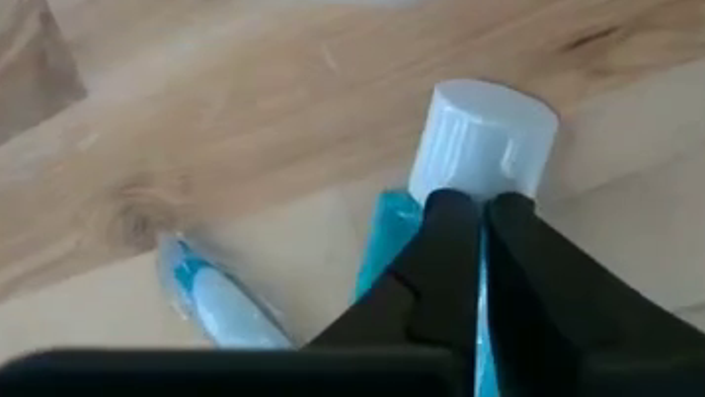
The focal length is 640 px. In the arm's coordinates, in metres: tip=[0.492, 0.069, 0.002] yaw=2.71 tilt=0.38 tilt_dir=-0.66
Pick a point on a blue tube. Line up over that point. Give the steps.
Blue tube: pixel (390, 232)
Where the gripper would land: (495, 194)
Error right in the image ≈ -0.019 m
Error up in the image ≈ -0.010 m
Image right, in the arm's axes = (cos(yaw), sin(yaw)) = (cos(2.71), sin(2.71)) = (-0.908, 0.418)
Image up, in the arm's axes = (-sin(yaw), cos(yaw)) = (-0.418, -0.908)
Move = error right * image right + error up * image up = -0.019 * (-0.908, 0.418) + (-0.010) * (-0.418, -0.908) = (0.021, 0.001) m
Target = tip + move = (0.492, 0.069) + (0.021, 0.001) = (0.513, 0.070) m
Distance to move = sqrt(0.021^2 + 0.001^2) = 0.021 m
Lined up before the move (within 0.02 m)? 0.021 >= 0.02, so no
